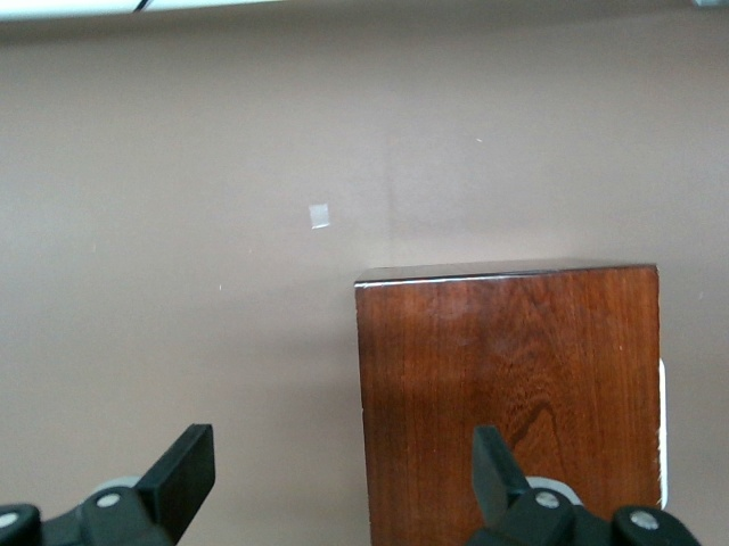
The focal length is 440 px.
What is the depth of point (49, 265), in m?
0.60
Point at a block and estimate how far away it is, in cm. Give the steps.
Location: (538, 349)
Endpoints: (364, 410), (658, 394)
Size in the image = √((658 - 364)² + (410 - 394)²) = 294 px
True size ≈ 25.2 cm
Depth = focal length × true size / size in the image = 440 × 25.2 / 294 = 37.7 cm
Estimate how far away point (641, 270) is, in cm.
36.8
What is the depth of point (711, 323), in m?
0.57
